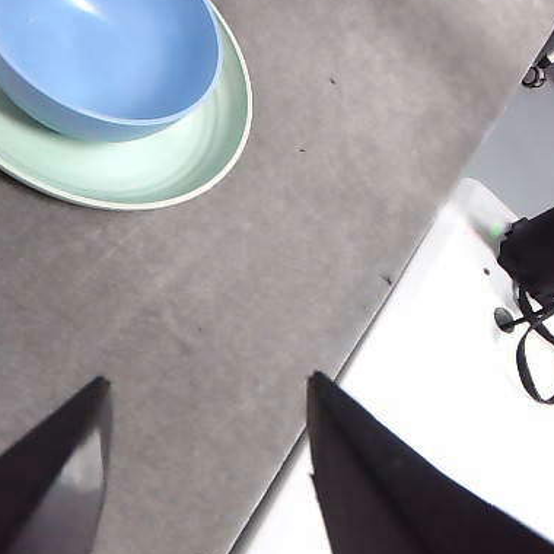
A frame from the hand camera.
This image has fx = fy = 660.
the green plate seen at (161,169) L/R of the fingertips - Left
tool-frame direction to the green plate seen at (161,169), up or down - Down
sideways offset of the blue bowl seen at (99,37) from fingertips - Left by 6.9 cm
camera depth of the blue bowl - 40.3 cm
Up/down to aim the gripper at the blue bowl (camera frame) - Up
